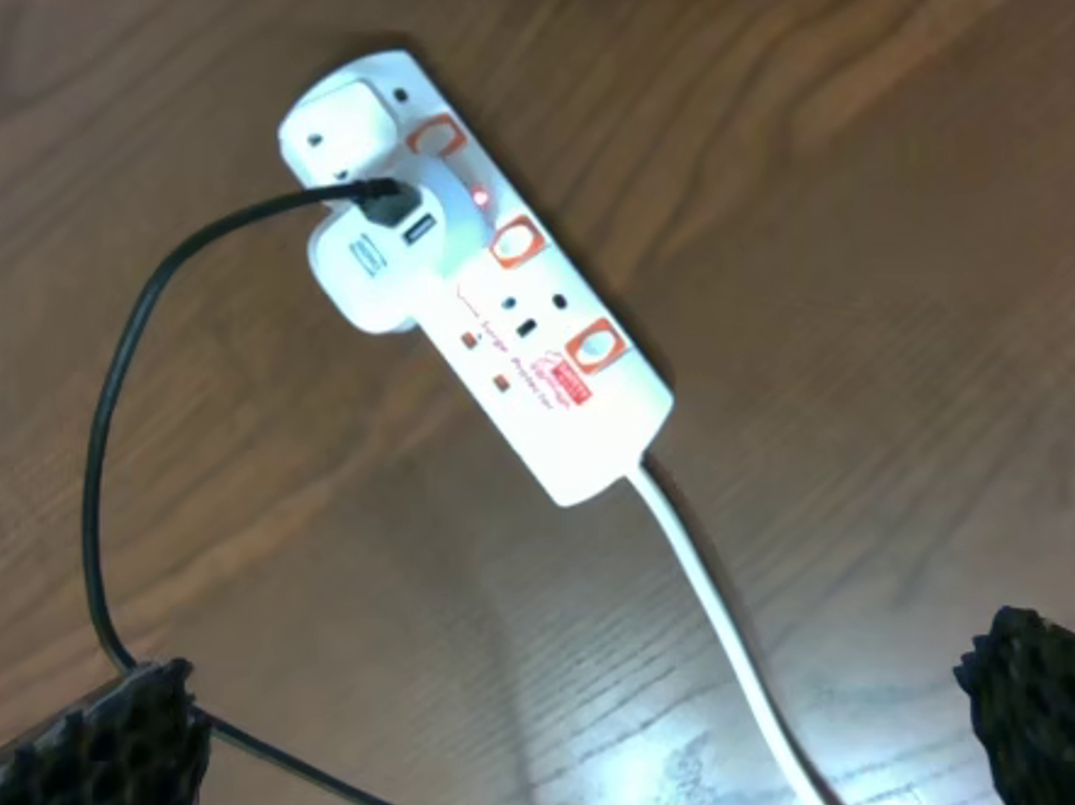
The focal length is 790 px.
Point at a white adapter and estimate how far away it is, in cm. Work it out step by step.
Pixel: (453, 266)
Edge pixels: (307, 95), (610, 482)
Span in pixels = sqrt((610 - 307)^2 + (482 - 95)^2) = 492 px
Actual span ≈ 20.4 cm
Depth = focal length * actual span / span in pixels = 790 * 20.4 / 492 = 32.8 cm
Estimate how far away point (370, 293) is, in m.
0.301
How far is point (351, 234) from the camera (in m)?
0.297
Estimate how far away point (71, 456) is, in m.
0.392
